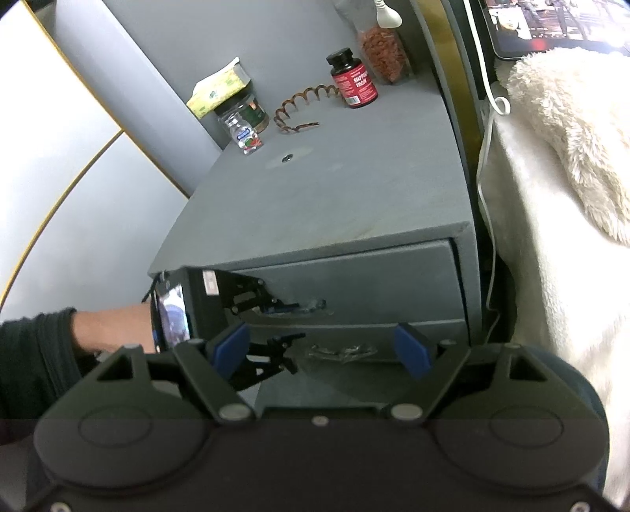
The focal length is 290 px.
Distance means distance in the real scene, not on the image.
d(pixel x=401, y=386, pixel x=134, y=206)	73.8 centimeters
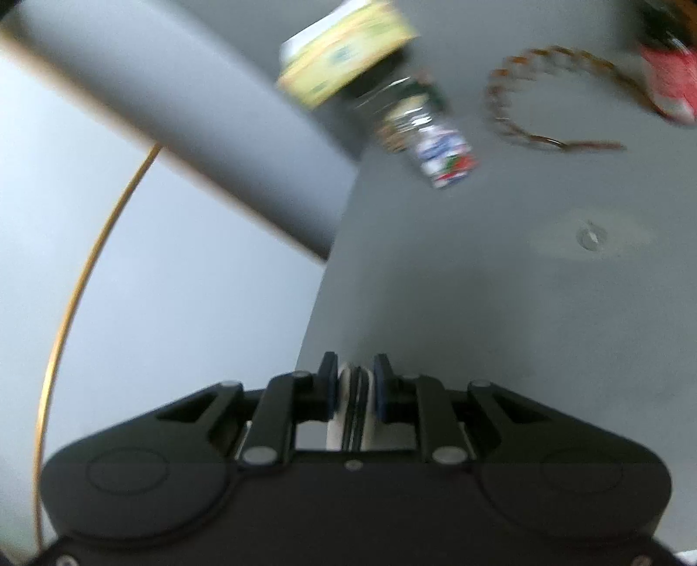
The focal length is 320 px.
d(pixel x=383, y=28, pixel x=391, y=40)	1.5 centimeters
